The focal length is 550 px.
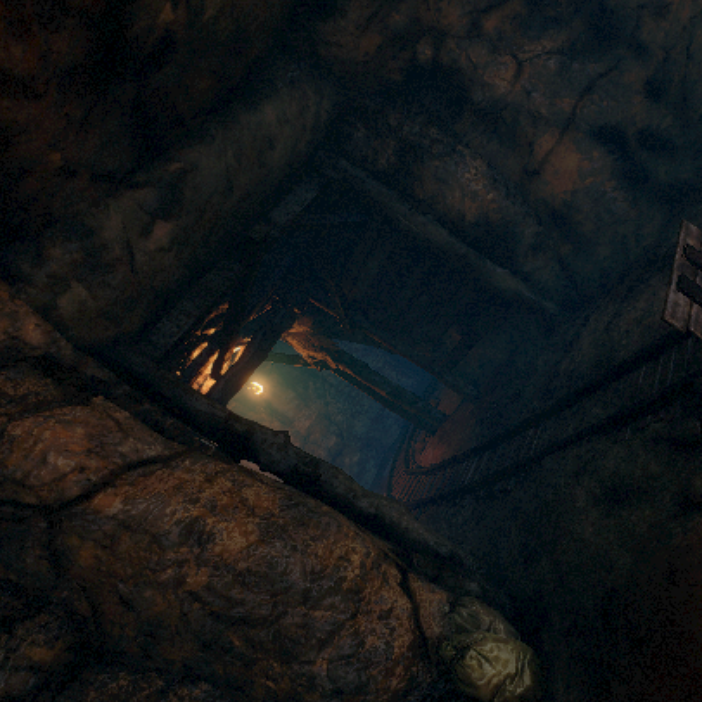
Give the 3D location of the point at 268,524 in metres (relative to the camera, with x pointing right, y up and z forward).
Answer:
(-0.61, -1.34, 4.30)

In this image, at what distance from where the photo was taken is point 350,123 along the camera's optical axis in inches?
317

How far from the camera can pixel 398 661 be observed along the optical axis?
4.03m

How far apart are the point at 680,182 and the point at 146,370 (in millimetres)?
6467

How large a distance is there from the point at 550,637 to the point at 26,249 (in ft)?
16.7

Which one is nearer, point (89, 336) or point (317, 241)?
point (89, 336)

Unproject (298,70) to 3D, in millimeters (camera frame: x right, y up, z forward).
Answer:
(-629, 3559, 7305)

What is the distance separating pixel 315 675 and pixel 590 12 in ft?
27.7

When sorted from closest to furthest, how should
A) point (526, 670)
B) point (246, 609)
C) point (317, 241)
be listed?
point (526, 670)
point (246, 609)
point (317, 241)

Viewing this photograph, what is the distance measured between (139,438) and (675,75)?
23.6ft

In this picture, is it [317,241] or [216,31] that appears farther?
[317,241]

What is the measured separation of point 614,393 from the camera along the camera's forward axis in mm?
5241

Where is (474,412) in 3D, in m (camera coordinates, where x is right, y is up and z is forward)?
(2.08, -1.03, 9.00)

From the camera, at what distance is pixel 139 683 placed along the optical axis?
14.2 feet

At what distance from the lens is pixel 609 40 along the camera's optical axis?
7.22 m

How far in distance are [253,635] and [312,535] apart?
82 centimetres

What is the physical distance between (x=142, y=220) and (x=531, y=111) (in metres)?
5.25

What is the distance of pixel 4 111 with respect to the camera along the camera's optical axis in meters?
3.60

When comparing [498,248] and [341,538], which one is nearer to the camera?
[341,538]

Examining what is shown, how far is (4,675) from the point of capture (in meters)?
3.93

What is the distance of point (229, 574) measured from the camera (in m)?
4.07

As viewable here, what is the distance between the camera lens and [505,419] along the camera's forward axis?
8.24 meters

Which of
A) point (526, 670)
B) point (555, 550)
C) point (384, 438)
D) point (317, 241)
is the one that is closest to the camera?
point (526, 670)
